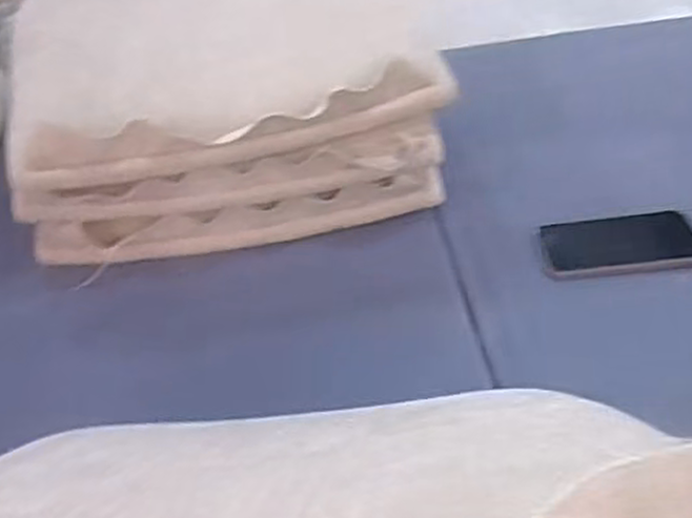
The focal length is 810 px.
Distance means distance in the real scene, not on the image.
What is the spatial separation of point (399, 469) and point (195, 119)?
1.548 ft

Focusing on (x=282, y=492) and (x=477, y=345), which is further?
(x=477, y=345)

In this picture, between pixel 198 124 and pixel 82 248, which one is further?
pixel 82 248

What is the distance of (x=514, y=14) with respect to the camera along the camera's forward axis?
5.759ft

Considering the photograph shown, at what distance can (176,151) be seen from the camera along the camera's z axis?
0.772 metres

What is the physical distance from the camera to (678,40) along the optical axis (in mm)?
1122

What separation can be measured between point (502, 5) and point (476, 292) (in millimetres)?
1146

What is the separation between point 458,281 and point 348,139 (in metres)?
0.189

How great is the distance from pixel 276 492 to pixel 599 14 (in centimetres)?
160.0

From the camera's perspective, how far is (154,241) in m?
0.875

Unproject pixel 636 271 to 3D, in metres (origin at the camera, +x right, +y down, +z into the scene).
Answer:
(0.301, 0.013, 0.850)

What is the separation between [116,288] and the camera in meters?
0.887

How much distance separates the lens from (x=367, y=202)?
2.912ft

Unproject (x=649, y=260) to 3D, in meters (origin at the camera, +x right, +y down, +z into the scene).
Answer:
(0.317, 0.001, 0.857)

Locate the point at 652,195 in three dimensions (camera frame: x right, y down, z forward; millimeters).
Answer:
(350, -72, 935)

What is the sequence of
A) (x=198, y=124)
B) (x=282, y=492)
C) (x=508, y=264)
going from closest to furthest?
(x=282, y=492), (x=198, y=124), (x=508, y=264)

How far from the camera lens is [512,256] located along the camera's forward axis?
0.873 m

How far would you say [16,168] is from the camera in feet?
2.525

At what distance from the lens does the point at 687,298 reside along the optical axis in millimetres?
821

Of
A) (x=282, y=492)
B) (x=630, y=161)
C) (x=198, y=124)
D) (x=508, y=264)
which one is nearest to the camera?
(x=282, y=492)

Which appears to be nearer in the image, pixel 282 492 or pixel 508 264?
pixel 282 492

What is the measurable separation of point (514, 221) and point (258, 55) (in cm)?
33.9

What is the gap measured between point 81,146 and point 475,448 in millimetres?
504
